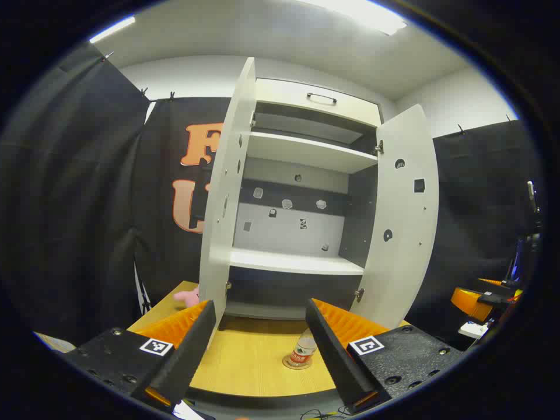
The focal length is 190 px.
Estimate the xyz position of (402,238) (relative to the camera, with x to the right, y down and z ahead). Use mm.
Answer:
(348, 87, 438)

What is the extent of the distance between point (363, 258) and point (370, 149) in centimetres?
48.7

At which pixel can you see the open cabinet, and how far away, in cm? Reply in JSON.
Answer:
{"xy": [298, 233], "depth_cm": 84.3}

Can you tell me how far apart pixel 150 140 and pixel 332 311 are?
122.6 cm

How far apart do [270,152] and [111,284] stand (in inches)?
41.13

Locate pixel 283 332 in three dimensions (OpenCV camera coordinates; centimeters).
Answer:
(2.9, 52.4, 56.2)

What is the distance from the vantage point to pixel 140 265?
786 mm

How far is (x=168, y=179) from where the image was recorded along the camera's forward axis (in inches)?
35.52

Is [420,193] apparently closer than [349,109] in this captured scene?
Yes

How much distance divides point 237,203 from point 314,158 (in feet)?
1.314

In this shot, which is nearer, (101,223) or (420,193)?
(420,193)

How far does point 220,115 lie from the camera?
97.5cm

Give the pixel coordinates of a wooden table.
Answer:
[251,361]

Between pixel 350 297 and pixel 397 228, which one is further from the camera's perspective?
pixel 350 297

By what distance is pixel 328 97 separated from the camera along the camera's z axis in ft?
1.961

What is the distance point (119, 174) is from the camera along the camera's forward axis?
0.662 meters

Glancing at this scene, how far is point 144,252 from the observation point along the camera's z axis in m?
0.807

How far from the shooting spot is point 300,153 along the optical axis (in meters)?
0.698

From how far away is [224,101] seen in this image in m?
0.988
